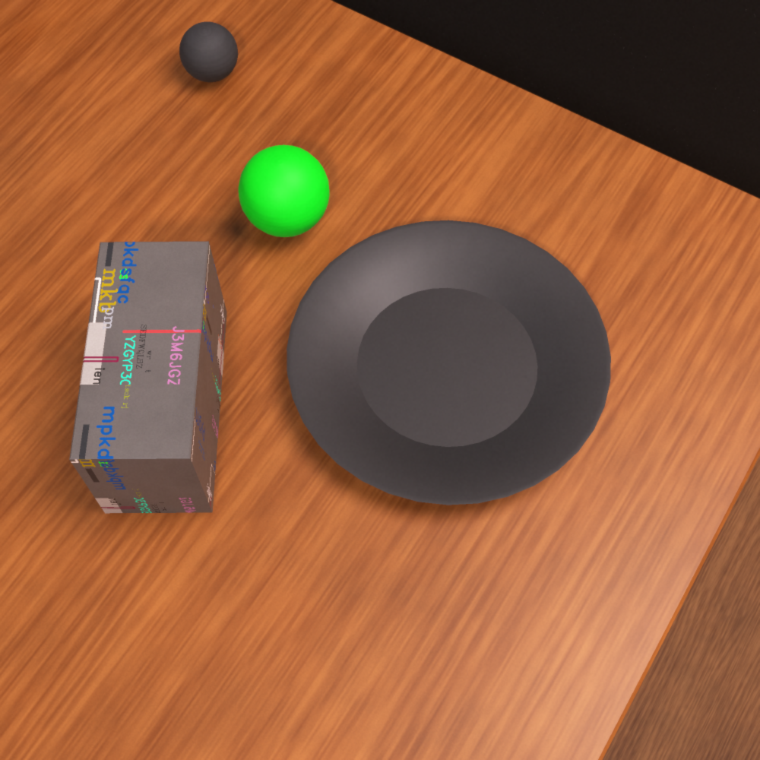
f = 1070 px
> Give me the range from the camera to the ball at (208,52). (Unit: cm)
Approximately 71.7 cm
> Tell me the distance from the viewpoint to the box at (151,379). (Unit: cm)
Approximately 55.4 cm
> Would you say the plate at (448,362) lies more than 30 cm from where the camera is?
Yes
> Length of the straight line joining the ball at (208,52) and the plate at (448,362), in cm?
Approximately 27.1 cm
